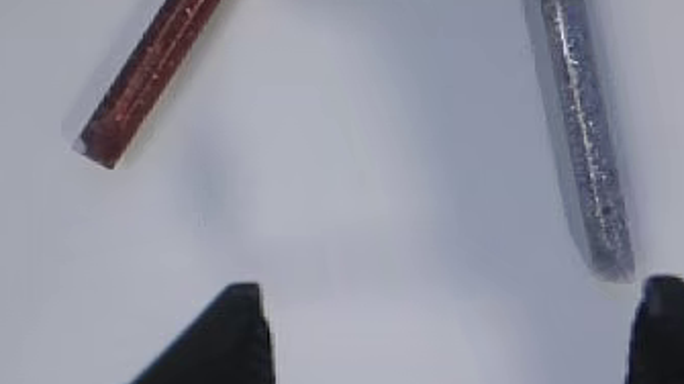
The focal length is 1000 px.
gripper approach offset of the silver glue located at (580, 84)	0.195 m
gripper approach offset of the red glue located at (201, 15)	0.200 m
lateral gap from the jaws to the red glue located at (201, 15)	0.074 m left
the silver glue located at (580, 84) L/R of the fingertips	right
